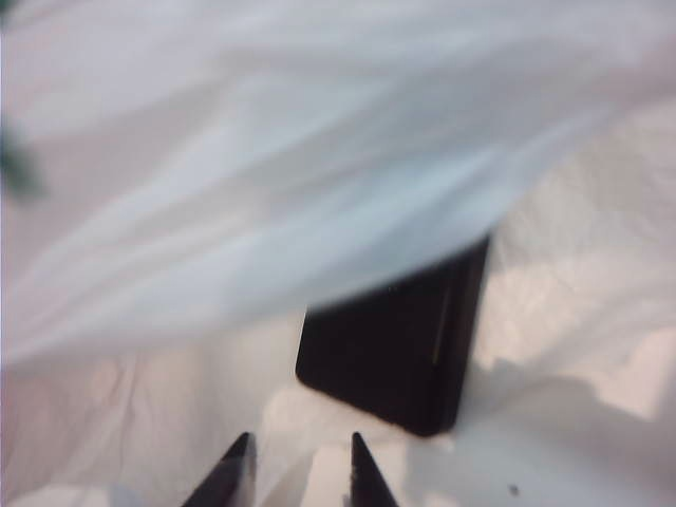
depth reading for the point at (321, 481) - 193mm
sensor-to-point at (420, 150) distance - 170mm
the point at (508, 141) depth estimate - 156mm
nearest to cam (the point at (131, 398)|the point at (615, 320)) - the point at (615, 320)
the point at (399, 265) depth value - 166mm
